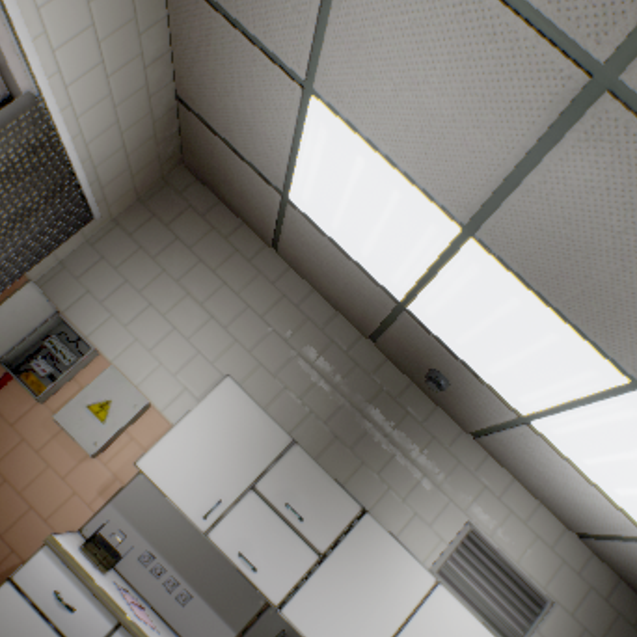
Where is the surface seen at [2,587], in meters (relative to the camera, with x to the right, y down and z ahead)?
(-1.70, 1.45, 3.04)

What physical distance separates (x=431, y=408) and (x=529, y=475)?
0.80 m

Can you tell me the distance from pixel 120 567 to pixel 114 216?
247cm

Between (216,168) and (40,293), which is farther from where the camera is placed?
(216,168)

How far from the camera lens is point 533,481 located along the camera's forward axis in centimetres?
410

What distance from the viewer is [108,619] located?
307cm

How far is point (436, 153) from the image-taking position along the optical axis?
255cm

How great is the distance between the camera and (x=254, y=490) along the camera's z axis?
3562 millimetres

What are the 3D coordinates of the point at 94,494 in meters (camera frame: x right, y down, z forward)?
(-1.48, 1.17, 3.80)

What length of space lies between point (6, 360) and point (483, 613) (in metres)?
3.62

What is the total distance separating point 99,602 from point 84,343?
5.72ft

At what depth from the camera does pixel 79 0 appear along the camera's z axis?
9.12 feet

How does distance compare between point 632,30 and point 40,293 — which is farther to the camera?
point 40,293

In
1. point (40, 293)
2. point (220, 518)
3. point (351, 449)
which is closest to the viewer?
point (220, 518)

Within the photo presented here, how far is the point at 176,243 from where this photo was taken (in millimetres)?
4447

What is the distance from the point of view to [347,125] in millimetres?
2873

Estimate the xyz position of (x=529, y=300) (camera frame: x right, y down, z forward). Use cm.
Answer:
(96, -7, 278)

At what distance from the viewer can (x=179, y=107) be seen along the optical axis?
3.98 m

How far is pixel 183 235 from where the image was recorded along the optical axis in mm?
4476

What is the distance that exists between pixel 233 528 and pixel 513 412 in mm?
1821

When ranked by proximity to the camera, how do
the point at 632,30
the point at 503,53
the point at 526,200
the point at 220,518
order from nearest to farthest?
the point at 632,30 < the point at 503,53 < the point at 526,200 < the point at 220,518

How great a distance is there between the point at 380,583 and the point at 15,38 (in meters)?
3.37

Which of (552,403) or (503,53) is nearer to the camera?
(503,53)
